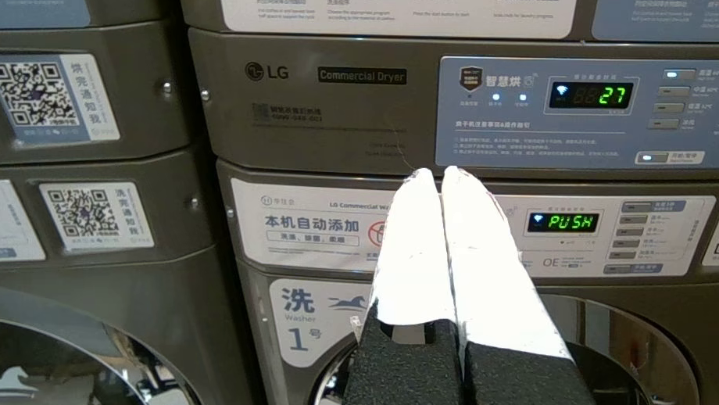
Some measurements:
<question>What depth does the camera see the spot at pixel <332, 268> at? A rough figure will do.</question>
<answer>560 mm</answer>
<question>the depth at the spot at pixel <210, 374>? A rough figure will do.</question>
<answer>720 mm</answer>
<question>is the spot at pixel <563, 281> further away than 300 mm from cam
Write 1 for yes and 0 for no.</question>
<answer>1</answer>
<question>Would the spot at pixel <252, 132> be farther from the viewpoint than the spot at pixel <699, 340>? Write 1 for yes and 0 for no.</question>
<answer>0</answer>
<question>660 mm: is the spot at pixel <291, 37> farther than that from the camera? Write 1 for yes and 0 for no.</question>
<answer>0</answer>
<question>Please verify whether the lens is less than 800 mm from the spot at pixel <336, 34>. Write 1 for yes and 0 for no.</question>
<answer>1</answer>
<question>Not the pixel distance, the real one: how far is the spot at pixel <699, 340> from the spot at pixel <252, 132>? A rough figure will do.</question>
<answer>576 mm</answer>
